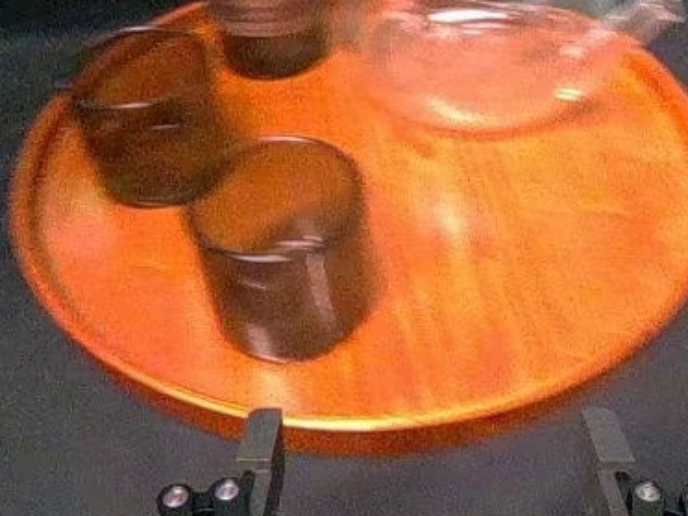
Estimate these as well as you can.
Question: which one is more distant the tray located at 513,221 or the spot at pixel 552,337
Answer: The more distant is the tray located at 513,221.

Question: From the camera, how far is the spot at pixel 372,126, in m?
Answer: The camera is 0.385 m from the spot at pixel 372,126.

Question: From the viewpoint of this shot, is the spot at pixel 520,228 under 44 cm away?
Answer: Yes.

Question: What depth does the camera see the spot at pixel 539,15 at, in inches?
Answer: 12.9 in, roughly.

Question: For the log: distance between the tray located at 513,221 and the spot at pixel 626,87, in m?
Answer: Close to 0.130 m.

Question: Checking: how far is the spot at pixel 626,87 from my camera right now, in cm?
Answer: It's about 39.3 cm away.

